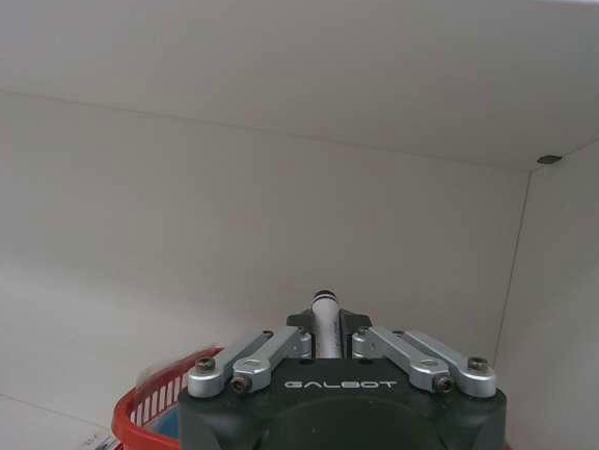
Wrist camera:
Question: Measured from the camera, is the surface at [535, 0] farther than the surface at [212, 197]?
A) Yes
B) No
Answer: B) No

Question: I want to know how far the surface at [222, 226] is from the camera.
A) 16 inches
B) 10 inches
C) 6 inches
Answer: A) 16 inches

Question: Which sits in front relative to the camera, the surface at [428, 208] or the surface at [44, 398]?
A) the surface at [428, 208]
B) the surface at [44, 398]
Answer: A) the surface at [428, 208]

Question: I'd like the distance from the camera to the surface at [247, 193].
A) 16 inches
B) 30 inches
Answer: A) 16 inches

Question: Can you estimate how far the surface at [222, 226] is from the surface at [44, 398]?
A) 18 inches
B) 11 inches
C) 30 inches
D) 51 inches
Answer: B) 11 inches

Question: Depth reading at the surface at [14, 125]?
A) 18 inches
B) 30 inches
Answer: A) 18 inches

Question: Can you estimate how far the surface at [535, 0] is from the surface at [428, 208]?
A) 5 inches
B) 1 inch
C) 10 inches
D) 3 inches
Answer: C) 10 inches

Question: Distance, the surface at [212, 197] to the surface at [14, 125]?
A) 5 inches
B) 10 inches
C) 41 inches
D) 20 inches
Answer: B) 10 inches

